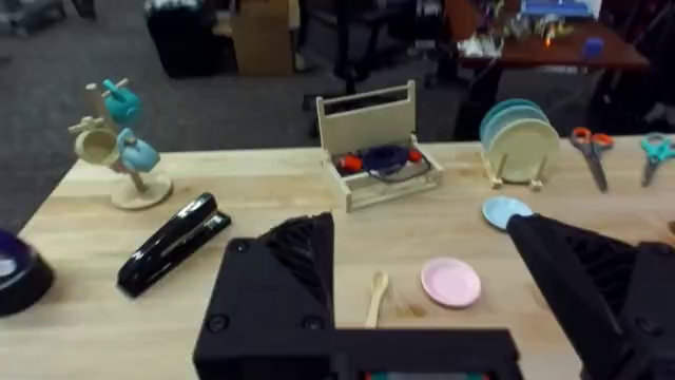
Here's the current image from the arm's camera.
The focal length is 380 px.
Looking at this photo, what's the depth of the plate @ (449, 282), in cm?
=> 53
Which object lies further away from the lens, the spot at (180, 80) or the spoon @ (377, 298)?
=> spot at (180, 80)
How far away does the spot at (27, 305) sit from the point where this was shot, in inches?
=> 20
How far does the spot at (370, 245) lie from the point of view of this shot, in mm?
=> 585
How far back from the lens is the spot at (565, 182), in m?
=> 0.69
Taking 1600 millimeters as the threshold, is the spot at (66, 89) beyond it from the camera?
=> Yep.
